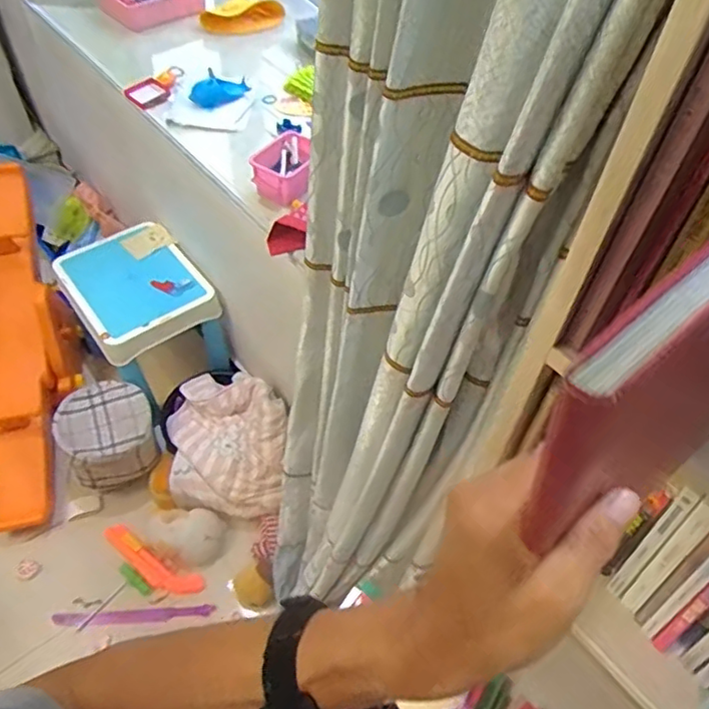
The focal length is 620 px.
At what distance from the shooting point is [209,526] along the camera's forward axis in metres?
1.974

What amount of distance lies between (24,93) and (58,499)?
1420 mm

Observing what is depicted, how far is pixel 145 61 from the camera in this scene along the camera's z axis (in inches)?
79.51

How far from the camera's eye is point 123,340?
6.233ft

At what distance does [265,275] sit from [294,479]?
1012 millimetres

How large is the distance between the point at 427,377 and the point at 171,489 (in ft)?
5.061

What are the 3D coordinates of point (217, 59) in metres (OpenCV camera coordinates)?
(-0.488, -1.054, 2.201)

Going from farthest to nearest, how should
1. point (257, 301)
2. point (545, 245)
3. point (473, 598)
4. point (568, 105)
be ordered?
point (257, 301) → point (545, 245) → point (568, 105) → point (473, 598)

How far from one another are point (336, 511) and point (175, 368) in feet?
4.073

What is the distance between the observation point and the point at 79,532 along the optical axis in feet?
6.430

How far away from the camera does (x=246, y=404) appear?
6.867ft

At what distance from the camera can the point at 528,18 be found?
424 millimetres

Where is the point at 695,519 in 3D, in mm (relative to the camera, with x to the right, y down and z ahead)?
(319, 154, 577)

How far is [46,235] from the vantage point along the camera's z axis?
2511 mm

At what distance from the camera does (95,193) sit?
243.5 centimetres

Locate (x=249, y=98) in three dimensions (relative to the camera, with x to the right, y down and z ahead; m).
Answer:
(-0.302, -0.739, 1.781)

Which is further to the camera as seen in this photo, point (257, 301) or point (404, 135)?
point (257, 301)

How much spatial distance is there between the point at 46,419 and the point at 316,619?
1.818 meters

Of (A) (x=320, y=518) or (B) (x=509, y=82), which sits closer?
(B) (x=509, y=82)

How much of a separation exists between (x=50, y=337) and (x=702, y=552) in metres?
1.967

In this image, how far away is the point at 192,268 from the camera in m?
2.196

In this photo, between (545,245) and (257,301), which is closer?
(545,245)

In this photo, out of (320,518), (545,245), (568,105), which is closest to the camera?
(568,105)
